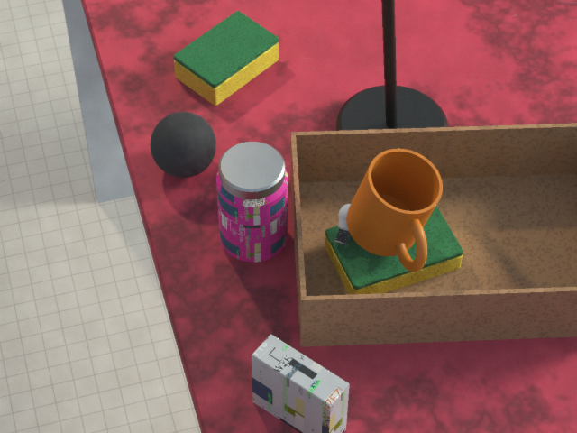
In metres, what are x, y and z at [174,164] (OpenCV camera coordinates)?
(-0.113, -0.051, 1.330)

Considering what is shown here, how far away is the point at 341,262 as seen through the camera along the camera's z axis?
1.269 m

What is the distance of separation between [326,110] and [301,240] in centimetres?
24.5

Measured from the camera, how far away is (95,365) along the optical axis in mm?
1937

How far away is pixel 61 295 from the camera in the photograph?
201.4 centimetres

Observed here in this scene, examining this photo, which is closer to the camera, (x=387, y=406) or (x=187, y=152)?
(x=387, y=406)

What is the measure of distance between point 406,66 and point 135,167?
0.321 meters

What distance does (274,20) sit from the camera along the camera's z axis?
4.976 ft

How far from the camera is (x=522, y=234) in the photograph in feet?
4.343

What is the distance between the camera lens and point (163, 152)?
1.328 metres

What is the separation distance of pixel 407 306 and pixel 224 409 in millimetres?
187

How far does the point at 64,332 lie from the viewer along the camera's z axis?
1.973 meters

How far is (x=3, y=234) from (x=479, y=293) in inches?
42.69

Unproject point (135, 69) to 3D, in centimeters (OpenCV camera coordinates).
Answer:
(-16.7, -16.0, 146.7)

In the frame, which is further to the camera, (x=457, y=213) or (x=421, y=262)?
(x=457, y=213)

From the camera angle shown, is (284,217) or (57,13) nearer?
(284,217)

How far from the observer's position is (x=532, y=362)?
48.65 inches
